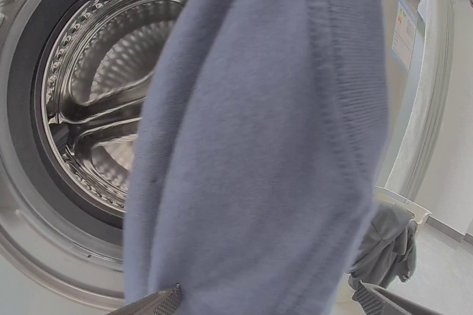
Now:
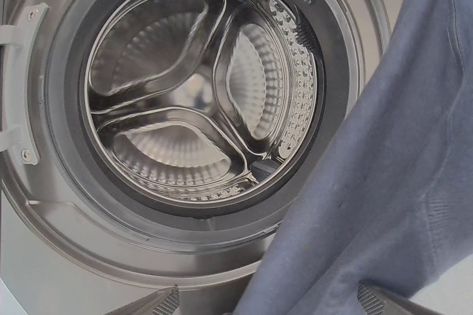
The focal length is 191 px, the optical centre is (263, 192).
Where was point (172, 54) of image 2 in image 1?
[153, 62]
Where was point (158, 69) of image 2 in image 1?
[138, 78]
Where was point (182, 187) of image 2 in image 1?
hidden
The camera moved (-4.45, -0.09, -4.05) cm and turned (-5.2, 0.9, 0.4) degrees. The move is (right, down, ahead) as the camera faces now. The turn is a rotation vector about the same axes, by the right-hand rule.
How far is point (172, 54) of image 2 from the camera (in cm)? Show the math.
Match in image 1: (153, 62)
Lens distortion: too large to triangulate
Depth ≈ 31.6 cm
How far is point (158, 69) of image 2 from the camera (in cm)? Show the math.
Match in image 1: (138, 78)
Lens distortion: too large to triangulate
Depth ≈ 31.9 cm
